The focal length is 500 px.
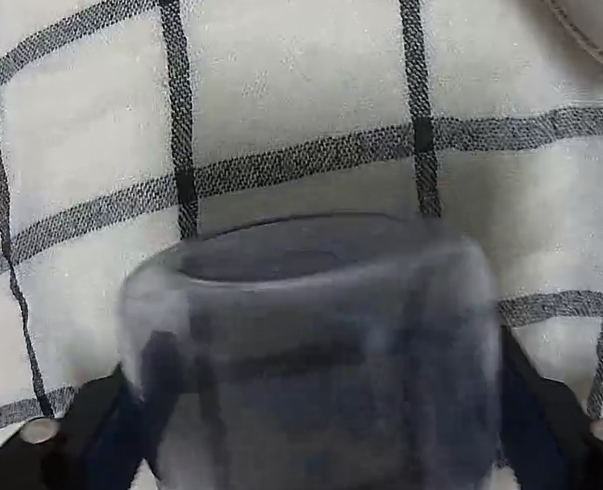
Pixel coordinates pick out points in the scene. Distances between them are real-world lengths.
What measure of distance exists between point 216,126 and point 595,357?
126 mm

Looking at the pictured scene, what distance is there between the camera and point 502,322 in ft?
0.412

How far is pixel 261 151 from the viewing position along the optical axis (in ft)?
0.395

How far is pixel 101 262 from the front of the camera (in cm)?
12.9

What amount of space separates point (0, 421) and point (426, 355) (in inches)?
5.95

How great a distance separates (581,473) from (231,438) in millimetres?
61

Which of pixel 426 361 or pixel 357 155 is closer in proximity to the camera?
pixel 426 361

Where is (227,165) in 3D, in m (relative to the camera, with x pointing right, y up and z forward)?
(-0.018, 0.020, 0.122)

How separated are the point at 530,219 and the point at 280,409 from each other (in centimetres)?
8.1

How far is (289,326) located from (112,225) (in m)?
0.069

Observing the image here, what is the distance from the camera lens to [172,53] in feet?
0.379

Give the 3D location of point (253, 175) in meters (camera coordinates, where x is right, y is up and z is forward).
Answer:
(-0.012, 0.017, 0.122)

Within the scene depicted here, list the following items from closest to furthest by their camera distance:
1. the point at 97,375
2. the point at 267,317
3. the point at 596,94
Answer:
the point at 267,317 → the point at 596,94 → the point at 97,375

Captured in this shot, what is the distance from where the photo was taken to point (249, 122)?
119 mm

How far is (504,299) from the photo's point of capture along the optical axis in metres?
0.125

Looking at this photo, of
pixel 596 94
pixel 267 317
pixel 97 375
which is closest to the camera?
pixel 267 317

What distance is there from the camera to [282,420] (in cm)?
8.2

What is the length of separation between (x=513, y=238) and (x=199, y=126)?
0.086 metres

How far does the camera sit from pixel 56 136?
12.2cm

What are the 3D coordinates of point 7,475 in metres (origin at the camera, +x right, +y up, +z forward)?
(-0.049, -0.039, 0.066)

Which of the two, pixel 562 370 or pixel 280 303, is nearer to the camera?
pixel 280 303

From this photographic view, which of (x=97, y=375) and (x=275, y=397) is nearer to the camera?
(x=275, y=397)

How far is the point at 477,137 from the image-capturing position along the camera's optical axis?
0.380 feet
